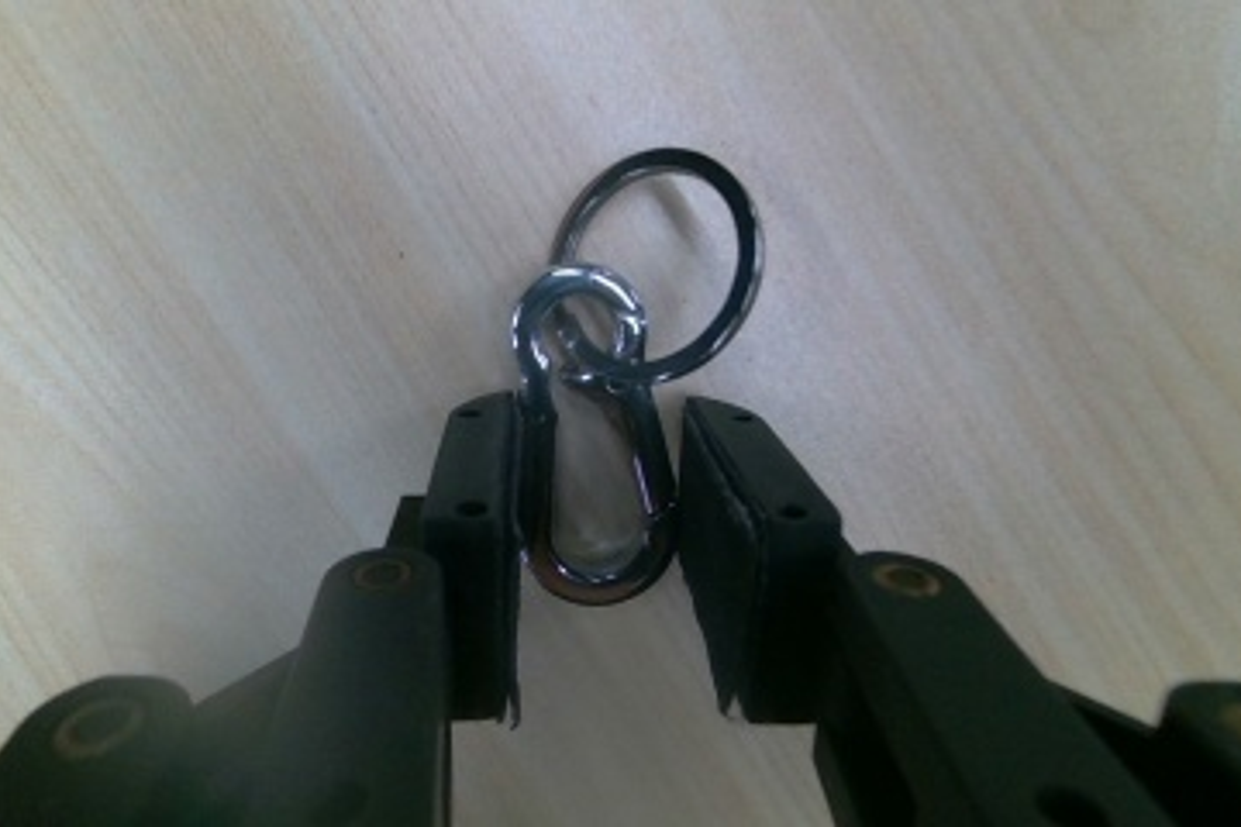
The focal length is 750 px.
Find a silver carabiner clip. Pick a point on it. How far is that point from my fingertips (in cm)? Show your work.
Where the fingertips would meet: pixel (592, 456), depth ≈ 11.2 cm
Silver carabiner clip: pixel (611, 373), depth ≈ 8.8 cm
Ahead = object depth - fingertip depth = 8.8 - 11.2 = -2.4 cm
Right of the fingertips ≈ 0.0 cm
Down from the fingertips ≈ -1.1 cm
Distance = √(ahead² + right² + down²) = √((-2.4)² + 0.0² + (-1.1)²) = 2.6 cm
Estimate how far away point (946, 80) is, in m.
0.102
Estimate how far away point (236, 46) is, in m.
0.101
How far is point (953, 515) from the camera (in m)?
0.112
